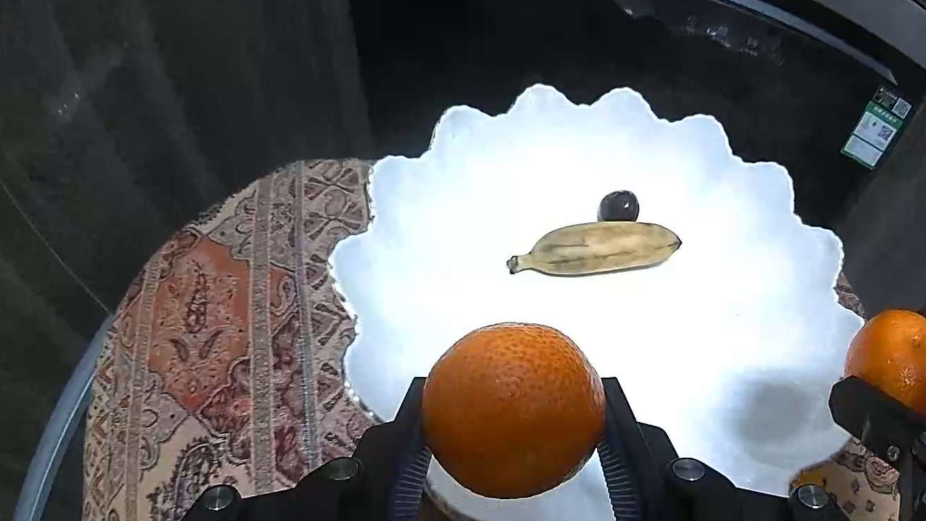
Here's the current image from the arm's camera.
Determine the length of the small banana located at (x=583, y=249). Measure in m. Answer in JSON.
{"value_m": 0.106}
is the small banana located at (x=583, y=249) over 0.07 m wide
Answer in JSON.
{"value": false}
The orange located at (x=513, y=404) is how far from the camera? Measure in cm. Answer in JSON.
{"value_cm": 8.9}
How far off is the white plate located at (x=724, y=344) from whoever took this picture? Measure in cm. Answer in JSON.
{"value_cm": 24.3}
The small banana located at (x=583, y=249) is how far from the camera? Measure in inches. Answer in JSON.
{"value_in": 9.8}
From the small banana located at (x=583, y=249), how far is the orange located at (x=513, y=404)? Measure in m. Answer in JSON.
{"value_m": 0.171}
